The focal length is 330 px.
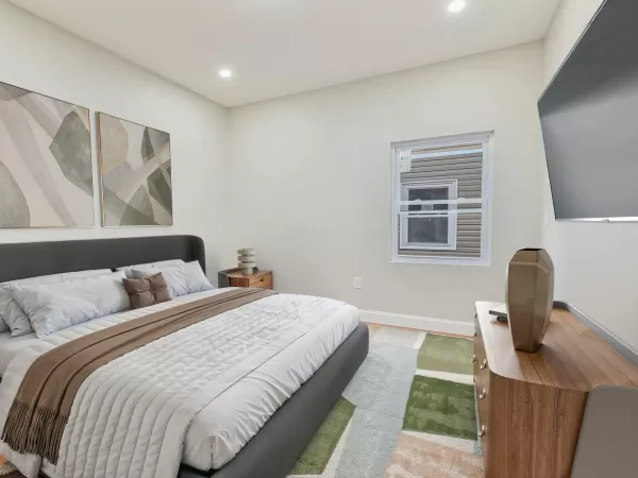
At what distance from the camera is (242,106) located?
4.46 meters

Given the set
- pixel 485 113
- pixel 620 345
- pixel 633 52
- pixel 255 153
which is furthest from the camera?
pixel 255 153

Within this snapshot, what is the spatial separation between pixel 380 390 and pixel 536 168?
250 centimetres

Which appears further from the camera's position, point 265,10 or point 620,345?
point 265,10

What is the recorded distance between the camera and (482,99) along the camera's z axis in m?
3.33

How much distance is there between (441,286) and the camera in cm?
357

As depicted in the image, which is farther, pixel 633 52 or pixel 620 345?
pixel 620 345

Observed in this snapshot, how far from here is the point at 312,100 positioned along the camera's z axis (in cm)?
405

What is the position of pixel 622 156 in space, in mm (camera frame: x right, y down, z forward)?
(1025, -280, 1178)

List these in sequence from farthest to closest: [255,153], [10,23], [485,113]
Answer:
1. [255,153]
2. [485,113]
3. [10,23]

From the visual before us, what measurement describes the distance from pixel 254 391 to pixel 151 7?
9.13ft

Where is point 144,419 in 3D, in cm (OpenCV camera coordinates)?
(-69, 71, 123)

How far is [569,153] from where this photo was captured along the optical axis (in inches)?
64.4

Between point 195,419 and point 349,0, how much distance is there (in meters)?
2.80

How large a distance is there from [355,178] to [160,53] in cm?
239

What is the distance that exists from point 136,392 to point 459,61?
12.7ft

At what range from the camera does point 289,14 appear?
2.53 metres

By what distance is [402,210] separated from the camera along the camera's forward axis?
3.80 metres

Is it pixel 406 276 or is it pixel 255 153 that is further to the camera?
pixel 255 153

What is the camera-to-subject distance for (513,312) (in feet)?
4.68

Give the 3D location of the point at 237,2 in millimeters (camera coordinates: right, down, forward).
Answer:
(-608, -1751, 2372)

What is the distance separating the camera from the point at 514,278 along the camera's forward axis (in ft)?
4.70

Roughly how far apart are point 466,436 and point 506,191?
2.33 m
